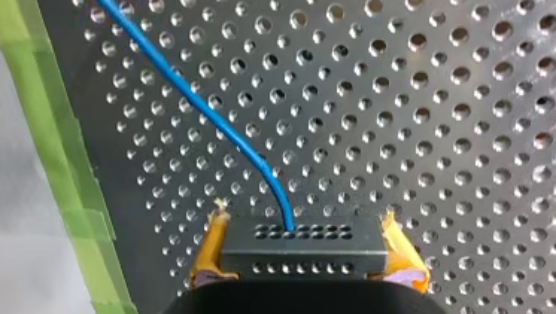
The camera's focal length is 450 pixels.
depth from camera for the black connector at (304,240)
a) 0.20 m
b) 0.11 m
b

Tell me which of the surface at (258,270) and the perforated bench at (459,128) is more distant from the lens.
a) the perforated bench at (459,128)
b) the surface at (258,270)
a

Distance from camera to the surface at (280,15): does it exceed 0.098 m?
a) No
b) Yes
b

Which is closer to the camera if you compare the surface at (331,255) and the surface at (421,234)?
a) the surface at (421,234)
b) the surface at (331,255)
b

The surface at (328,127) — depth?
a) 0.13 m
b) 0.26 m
b

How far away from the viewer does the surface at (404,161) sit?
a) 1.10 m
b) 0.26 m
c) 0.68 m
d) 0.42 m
b

